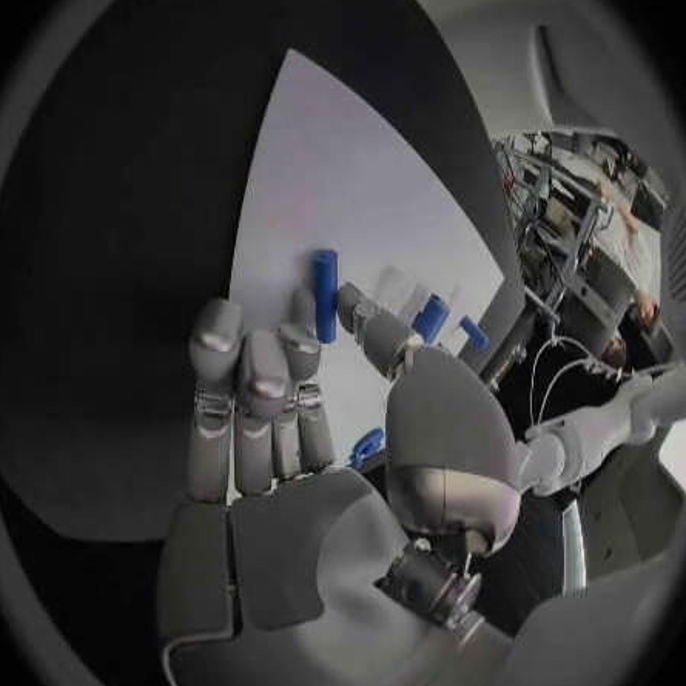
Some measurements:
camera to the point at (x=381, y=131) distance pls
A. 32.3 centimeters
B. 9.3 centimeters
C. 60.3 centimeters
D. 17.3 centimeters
B.
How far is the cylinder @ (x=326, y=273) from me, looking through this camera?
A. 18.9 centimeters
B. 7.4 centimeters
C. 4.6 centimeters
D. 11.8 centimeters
D.
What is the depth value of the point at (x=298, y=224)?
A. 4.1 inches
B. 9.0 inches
A.
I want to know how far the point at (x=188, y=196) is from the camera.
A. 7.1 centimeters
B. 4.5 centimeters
A.
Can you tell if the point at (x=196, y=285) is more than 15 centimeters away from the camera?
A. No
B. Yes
A.
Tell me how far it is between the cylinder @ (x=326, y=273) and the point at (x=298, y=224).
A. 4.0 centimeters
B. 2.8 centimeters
B.
